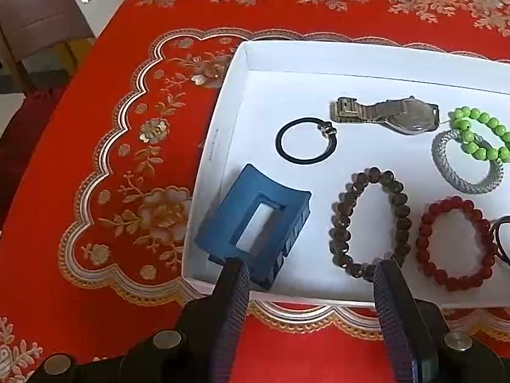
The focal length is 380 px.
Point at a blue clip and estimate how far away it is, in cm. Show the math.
Position in the image: (224, 226)
Edges: (219, 205), (293, 244)
Span in pixels = √((293 − 219)² + (244 − 205)²) = 84 px
True span ≈ 5.1 cm
Depth = focal length × true span / span in pixels = 380 × 5.1 / 84 = 23.1 cm
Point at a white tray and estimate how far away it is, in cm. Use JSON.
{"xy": [275, 83], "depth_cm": 31.9}
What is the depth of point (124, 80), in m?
0.328
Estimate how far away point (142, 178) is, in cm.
27.3
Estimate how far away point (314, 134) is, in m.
0.290
